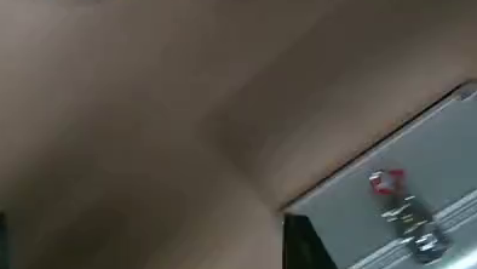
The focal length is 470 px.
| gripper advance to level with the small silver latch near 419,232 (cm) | 22 |
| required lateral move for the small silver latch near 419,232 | right |
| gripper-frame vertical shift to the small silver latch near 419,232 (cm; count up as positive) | -11 |
